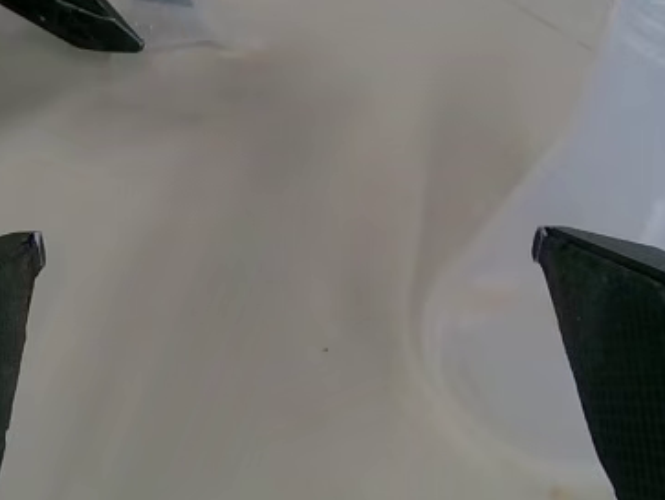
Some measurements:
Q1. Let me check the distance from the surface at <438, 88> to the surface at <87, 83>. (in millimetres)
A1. That's roughly 171 millimetres.

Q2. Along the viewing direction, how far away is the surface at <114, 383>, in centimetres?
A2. That's 21.5 centimetres.

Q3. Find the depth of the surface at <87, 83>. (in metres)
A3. The surface at <87, 83> sits about 0.328 metres away.

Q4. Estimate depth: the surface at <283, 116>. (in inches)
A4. It's 12.9 inches away.

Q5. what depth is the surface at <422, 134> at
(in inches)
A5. 12.8 inches from the camera.

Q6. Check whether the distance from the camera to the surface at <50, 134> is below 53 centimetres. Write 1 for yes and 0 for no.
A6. 1

